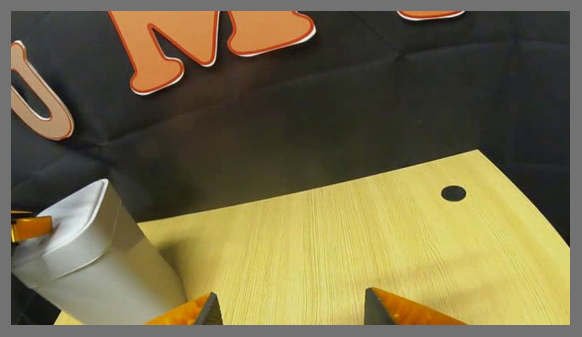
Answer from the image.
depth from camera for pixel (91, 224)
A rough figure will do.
~31 cm.
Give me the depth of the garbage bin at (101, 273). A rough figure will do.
~33 cm.
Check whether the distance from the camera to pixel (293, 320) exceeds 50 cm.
No.
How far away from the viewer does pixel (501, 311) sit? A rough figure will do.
~28 cm.
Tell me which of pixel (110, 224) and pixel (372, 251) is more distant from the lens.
Pixel (372, 251).
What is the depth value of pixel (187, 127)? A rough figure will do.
~57 cm.
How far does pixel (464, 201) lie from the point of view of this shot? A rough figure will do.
~51 cm.
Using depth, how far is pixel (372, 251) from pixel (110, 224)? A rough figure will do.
~43 cm.
